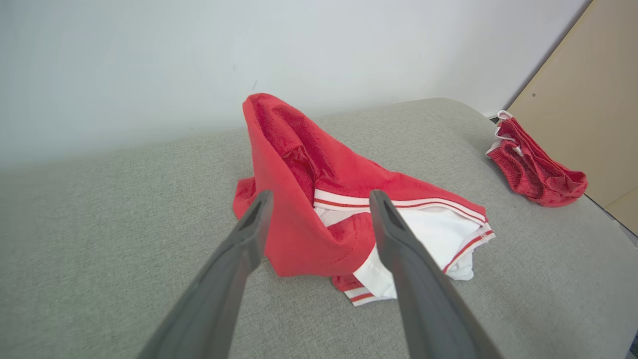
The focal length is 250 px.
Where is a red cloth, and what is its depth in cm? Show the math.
Pixel: (552, 185)
Edge pixels: (512, 189), (543, 150)
Apparent size = √((543 - 512)² + (189 - 150)²) = 50 px
Physical size ≈ 6.8 cm
Depth = focal length · physical size / apparent size = 250 · 6.8 / 50 = 34.0 cm
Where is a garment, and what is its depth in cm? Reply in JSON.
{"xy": [322, 180], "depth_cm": 23.4}
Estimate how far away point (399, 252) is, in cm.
7.5
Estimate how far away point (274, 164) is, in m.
0.18
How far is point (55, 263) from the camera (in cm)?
19.6
